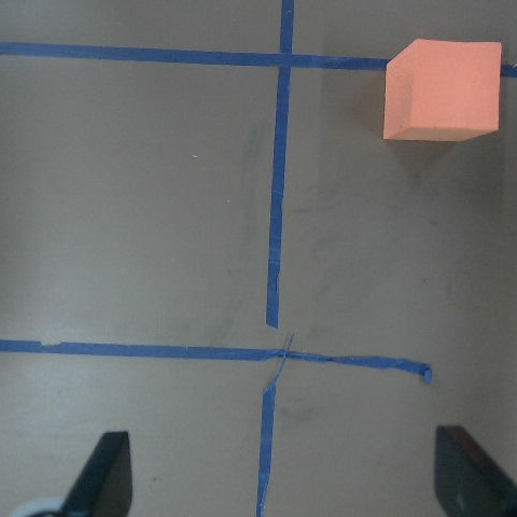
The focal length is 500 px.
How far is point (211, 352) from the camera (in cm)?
41.7
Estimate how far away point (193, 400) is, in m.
0.42
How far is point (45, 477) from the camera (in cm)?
42.4
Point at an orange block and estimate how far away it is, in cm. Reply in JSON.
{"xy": [442, 83], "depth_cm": 34.1}
